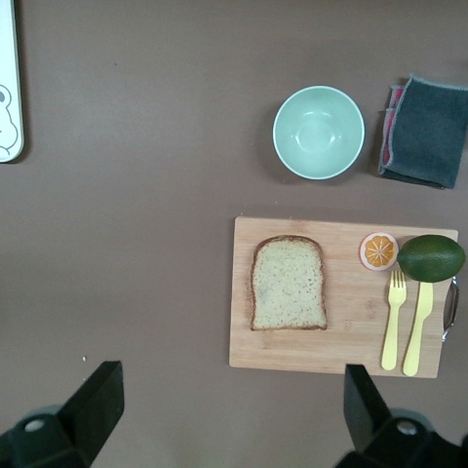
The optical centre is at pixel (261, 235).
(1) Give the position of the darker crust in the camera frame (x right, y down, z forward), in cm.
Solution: [4.3, 0.4, 56.0]
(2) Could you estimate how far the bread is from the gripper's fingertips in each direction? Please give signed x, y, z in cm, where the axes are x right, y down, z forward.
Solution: [4.7, -0.7, 40.4]
